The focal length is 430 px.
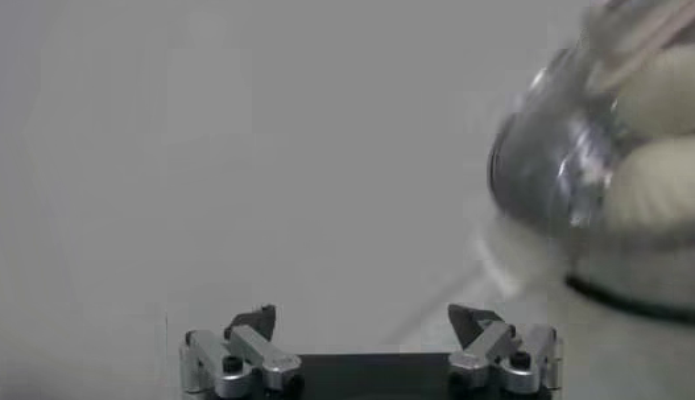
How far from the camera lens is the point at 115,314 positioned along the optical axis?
0.637 meters

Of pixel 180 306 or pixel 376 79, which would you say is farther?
pixel 180 306

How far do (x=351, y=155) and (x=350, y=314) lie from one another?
24.3cm

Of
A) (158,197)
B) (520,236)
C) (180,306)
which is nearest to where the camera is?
(520,236)

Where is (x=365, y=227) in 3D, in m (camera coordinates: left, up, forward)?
(-0.026, -0.039, 0.612)

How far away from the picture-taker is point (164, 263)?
0.616 m

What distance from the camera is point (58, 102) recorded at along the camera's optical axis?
0.547 m

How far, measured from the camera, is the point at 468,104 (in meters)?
0.568

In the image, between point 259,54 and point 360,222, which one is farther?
point 360,222

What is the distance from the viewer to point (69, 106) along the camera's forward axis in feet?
1.799

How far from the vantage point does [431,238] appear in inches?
24.39

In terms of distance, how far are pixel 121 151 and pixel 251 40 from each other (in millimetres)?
225

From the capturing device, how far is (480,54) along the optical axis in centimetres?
55.1

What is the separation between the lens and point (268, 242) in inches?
24.15

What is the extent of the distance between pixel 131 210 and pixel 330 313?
0.319 metres

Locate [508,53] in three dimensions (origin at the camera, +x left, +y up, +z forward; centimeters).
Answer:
(-20.3, 18.4, 55.1)

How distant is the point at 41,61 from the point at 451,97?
0.518 meters

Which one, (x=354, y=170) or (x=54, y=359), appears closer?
(x=354, y=170)

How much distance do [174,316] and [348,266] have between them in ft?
0.898

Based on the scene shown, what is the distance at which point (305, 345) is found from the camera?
0.655 metres

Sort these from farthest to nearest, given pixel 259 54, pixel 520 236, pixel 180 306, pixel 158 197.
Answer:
pixel 180 306, pixel 158 197, pixel 259 54, pixel 520 236

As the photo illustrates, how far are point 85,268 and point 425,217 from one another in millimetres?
494

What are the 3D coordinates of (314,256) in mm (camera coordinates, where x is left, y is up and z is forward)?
(48, -82, 622)
